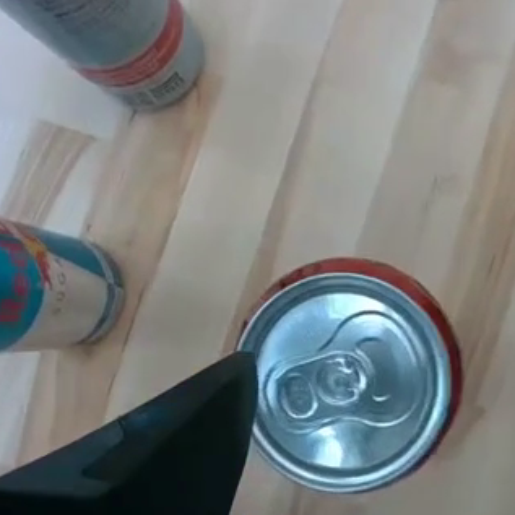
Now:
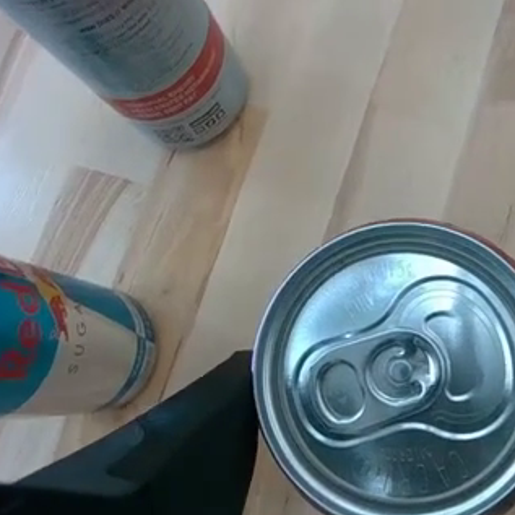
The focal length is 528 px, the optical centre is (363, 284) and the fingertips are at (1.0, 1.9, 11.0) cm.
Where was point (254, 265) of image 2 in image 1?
[210, 222]
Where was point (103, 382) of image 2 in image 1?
[79, 322]
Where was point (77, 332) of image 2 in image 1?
[58, 281]
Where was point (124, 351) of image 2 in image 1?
[96, 296]
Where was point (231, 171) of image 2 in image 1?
[189, 133]
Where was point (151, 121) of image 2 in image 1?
[116, 87]
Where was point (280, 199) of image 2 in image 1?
[234, 163]
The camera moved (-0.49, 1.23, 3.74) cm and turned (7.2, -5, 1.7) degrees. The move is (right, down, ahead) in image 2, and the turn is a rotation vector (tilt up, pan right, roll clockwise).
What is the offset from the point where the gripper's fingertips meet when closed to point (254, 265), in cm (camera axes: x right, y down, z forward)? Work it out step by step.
Match in image 1: (210, 222)
Lens distortion: small
Corrected for the turn = (210, 222) rotated by (-7.2, 5, -1.7) degrees = (259, 293)
Shift in y = 293 - 265 = 28 px
Pixels from centre = 293 - 284 = 9 px
Depth = (focal length * move down - pixels from centre * move ahead) / shift = (528 * 1.23 - 9 * 3.74) / 28 = (649.44 - 33.66) / 28 = 615.78 / 28 = 22.0 cm
Right of the camera = (x - centre x) * depth / focal length = (254 - 363) * 22.0 / 528 = -4.5 cm
Down from the camera = (y - centre y) * depth / focal length = (265 - 284) * 22.0 / 528 = -0.8 cm
From the fingertips = (right, down, depth) - fingertips = (-4.5, -0.8, 22.0) - (1.0, 1.9, 11.0) = (-5.5, -2.7, 11.0) cm
Would the fingertips close on that exact spot? no
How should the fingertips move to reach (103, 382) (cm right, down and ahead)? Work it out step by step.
Match in image 1: (79, 322)
Lens distortion: small
Corrected for the turn = (79, 322) rotated by (-7.2, 5, -1.7) degrees = (134, 394)
Shift in x = 134 - 103 = 31 px
Pixels from centre = 134 - 363 = -229 px
Depth = (focal length * move right - pixels from centre * move ahead) / shift = (528 * (-0.49) - (-229) * 3.74) / 31 = (-258.72 - (-856.46)) / 31 = 597.74 / 31 = 19.3 cm
Right of the camera = (x - centre x) * depth / focal length = (103 - 363) * 19.3 / 528 = -9.5 cm
Down from the camera = (y - centre y) * depth / focal length = (382 - 284) * 19.3 / 528 = 3.6 cm
From the fingertips = (right, down, depth) - fingertips = (-9.5, 3.6, 19.3) - (1.0, 1.9, 11.0) = (-10.5, 1.7, 8.3) cm
Would the fingertips close on that exact spot? no
